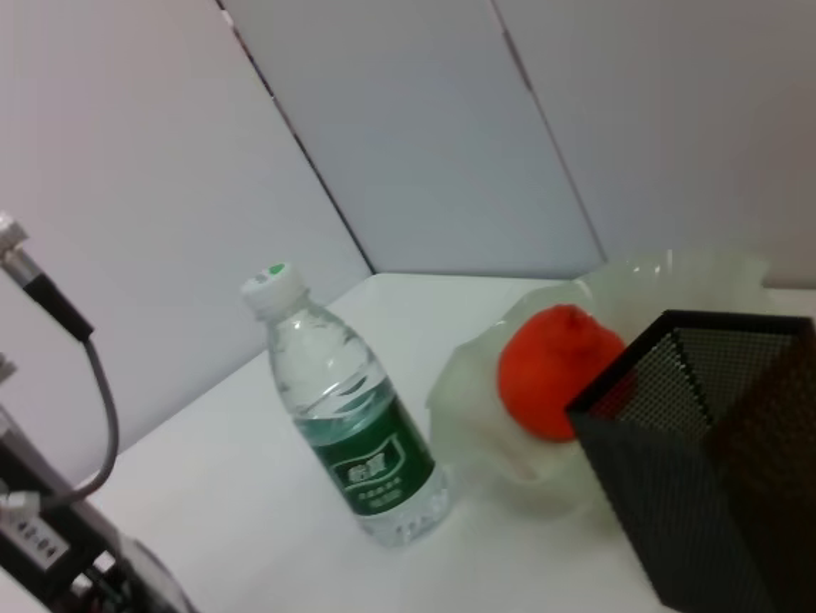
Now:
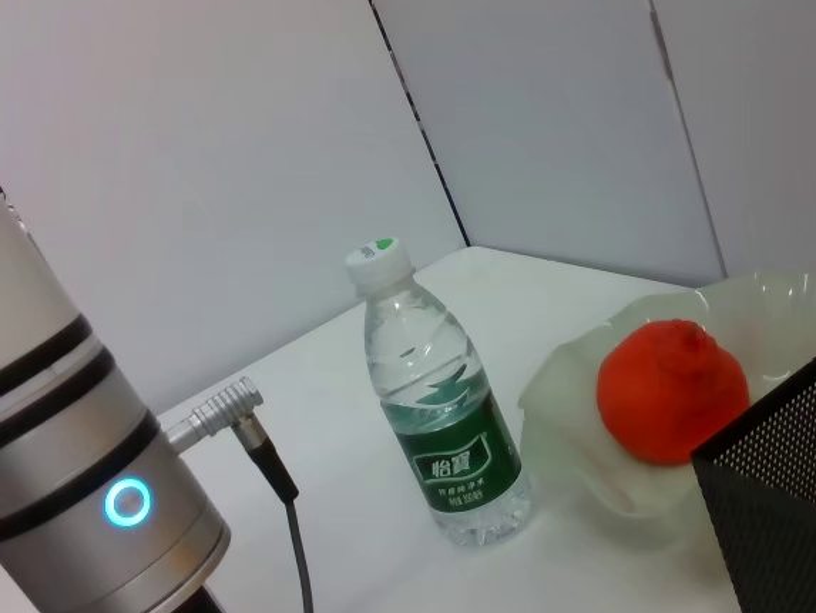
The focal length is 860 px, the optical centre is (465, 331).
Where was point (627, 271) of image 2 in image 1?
[521, 275]
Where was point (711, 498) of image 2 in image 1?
[587, 446]
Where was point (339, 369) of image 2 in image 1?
[258, 407]
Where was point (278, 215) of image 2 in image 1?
[179, 267]
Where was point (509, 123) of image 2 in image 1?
[391, 150]
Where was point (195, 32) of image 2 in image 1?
[73, 98]
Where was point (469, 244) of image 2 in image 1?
[374, 272]
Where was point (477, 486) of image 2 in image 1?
[395, 485]
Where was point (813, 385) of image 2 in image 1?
[666, 337]
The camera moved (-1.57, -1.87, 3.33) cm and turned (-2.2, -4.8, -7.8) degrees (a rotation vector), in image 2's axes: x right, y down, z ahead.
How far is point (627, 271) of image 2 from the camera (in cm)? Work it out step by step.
Match in image 1: (521, 275)
Lens distortion: small
With the camera's turn undone = (521, 275) rotated by (2.2, 4.8, 7.8) degrees = (603, 254)
Shift in x = 603 - 627 = -24 px
Pixels from centre = 603 - 465 = 138 px
Depth = (focal length · move right - pixels from centre · move ahead) / shift = (860 · (-1.57) - 138 · 3.33) / (-24) = (-1350.2 - 459.54) / (-24) = -1809.74 / (-24) = 75.4 cm
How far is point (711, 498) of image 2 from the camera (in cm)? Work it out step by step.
Match in image 1: (587, 446)
Lens distortion: small
With the camera's turn undone = (587, 446) rotated by (2.2, 4.8, 7.8) degrees = (646, 435)
Shift in x = 646 - 711 = -65 px
Pixels from centre = 646 - 465 = 181 px
Depth = (focal length · move right - pixels from centre · move ahead) / shift = (860 · (-1.57) - 181 · 3.33) / (-65) = (-1350.2 - 602.73) / (-65) = -1952.93 / (-65) = 30.0 cm
